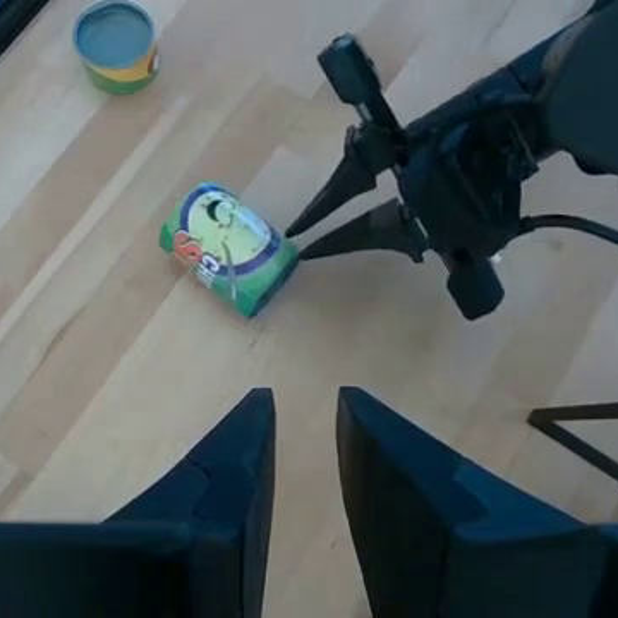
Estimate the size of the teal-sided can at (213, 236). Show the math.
True size ≈ 8.8 cm
Opposite edges: (178, 207), (278, 288)
Apparent size = √((278 - 178)² + (288 - 207)²) = 129 px
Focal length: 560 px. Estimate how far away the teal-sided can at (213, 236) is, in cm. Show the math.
Depth = focal length × true size / apparent size = 560 × 8.8 / 129 = 38.2 cm
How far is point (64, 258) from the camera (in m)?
0.43
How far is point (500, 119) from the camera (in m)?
0.28
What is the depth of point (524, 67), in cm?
28.8
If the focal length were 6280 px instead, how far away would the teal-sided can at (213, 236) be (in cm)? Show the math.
Depth = focal length × true size / apparent size = 6280 × 8.8 / 129 = 428.4 cm
